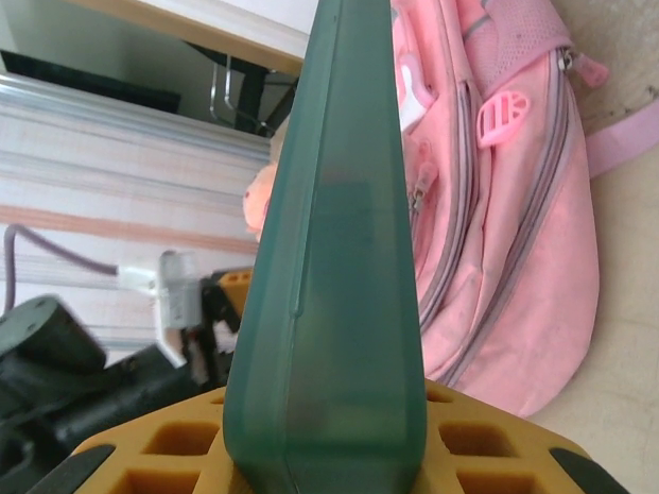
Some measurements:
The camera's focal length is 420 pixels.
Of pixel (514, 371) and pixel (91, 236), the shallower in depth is pixel (514, 371).
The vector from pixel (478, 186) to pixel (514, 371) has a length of 0.118 m.
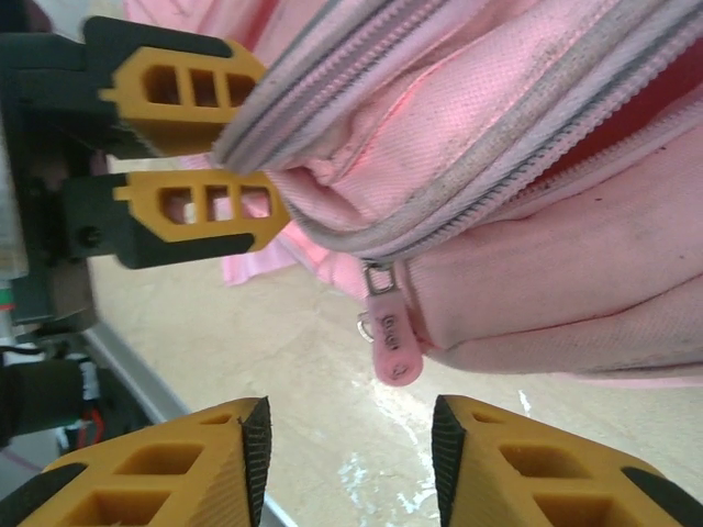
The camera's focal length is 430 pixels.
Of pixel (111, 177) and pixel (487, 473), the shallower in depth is pixel (487, 473).
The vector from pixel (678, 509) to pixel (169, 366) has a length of 0.360 m.
